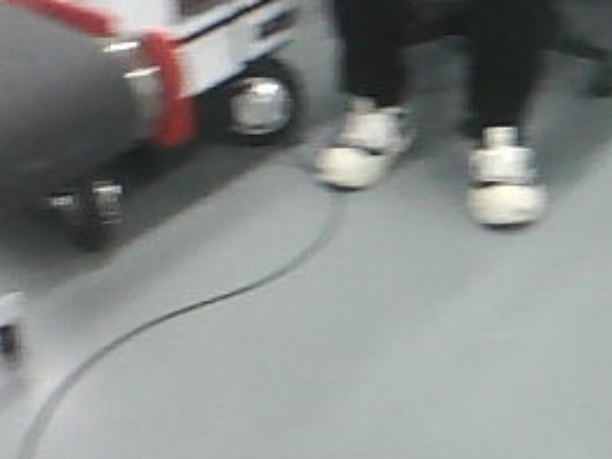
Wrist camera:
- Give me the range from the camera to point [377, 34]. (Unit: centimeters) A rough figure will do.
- Approx. 229 centimeters.
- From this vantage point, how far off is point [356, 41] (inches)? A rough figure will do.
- Approx. 91 inches.
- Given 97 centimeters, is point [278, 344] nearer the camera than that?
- No.
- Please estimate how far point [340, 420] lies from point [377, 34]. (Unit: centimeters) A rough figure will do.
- Approx. 90 centimeters.
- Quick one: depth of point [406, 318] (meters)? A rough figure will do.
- Approx. 1.90 meters.
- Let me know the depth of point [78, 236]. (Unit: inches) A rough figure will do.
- Approx. 84 inches.
